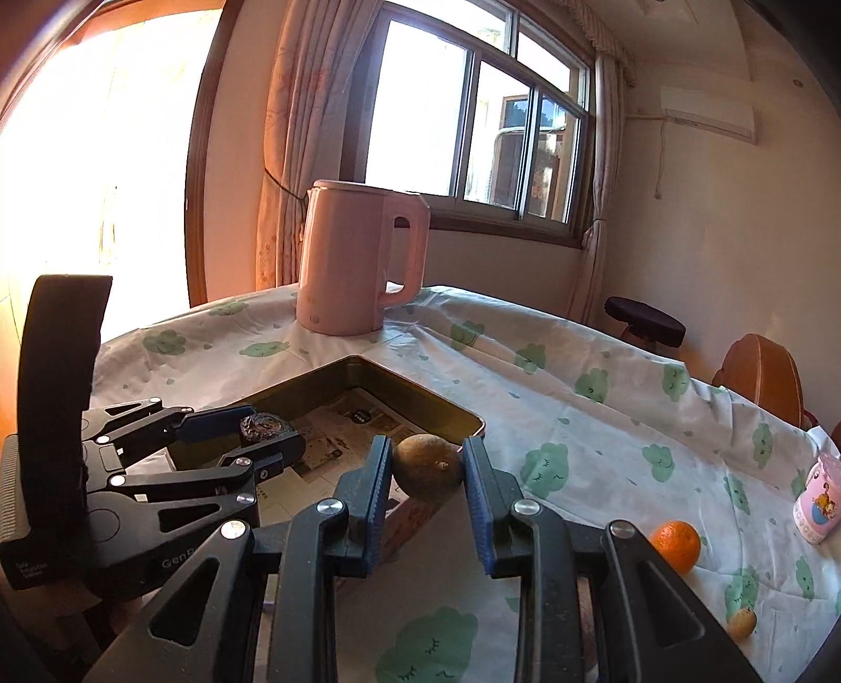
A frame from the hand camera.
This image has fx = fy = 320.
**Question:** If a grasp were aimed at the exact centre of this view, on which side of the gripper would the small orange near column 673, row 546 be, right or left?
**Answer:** right

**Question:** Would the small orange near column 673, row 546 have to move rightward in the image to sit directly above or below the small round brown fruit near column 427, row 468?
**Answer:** no

